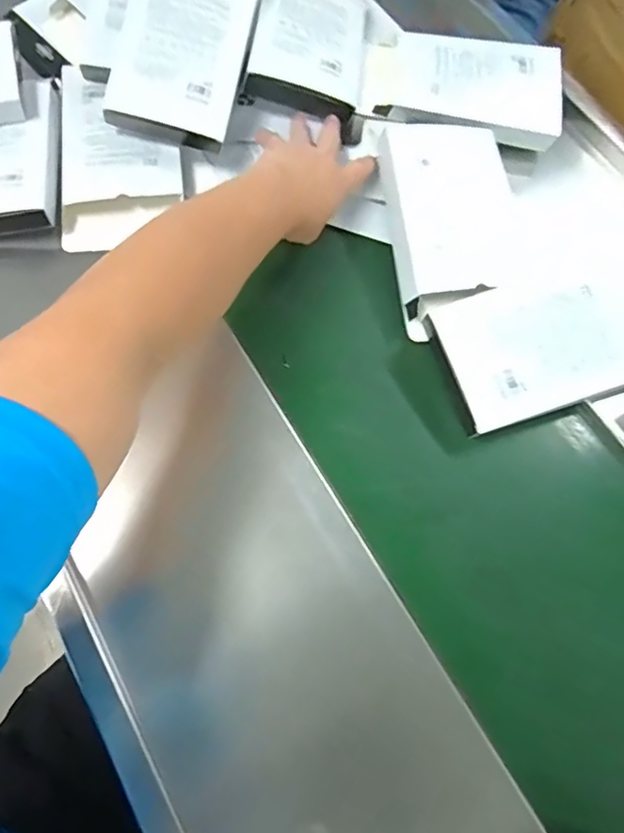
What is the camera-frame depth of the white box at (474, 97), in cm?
61.7
